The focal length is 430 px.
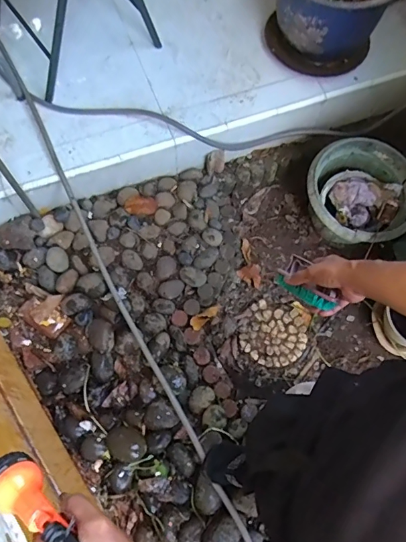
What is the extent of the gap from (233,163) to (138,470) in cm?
113.5

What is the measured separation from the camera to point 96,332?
4.561 ft

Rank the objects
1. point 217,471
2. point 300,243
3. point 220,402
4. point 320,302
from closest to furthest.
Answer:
point 320,302 < point 217,471 < point 220,402 < point 300,243

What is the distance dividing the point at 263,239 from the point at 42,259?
820 millimetres

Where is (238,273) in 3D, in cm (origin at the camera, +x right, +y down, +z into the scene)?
(13.1, 0.9, 160.3)

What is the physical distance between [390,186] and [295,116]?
41.8cm

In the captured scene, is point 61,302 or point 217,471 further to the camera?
point 61,302

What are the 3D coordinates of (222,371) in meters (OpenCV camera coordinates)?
(0.064, 0.340, 1.451)

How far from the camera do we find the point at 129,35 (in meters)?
1.62

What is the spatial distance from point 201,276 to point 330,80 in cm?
84.6

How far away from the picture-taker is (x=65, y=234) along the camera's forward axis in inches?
59.31

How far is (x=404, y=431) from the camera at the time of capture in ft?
0.92

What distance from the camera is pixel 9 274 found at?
144.1 centimetres

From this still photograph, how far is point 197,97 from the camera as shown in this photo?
1.57 m

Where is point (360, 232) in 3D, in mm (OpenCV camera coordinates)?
(495, -121, 1354)

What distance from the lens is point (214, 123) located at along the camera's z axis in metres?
1.51

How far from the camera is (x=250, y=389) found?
149.9 cm

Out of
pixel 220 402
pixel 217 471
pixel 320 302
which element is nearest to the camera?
pixel 320 302

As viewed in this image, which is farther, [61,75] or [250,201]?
[250,201]

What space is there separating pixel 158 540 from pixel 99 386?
0.47m

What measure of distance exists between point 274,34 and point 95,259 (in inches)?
40.52

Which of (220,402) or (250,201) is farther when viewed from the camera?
(250,201)

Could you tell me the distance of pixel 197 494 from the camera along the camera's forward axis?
4.086ft
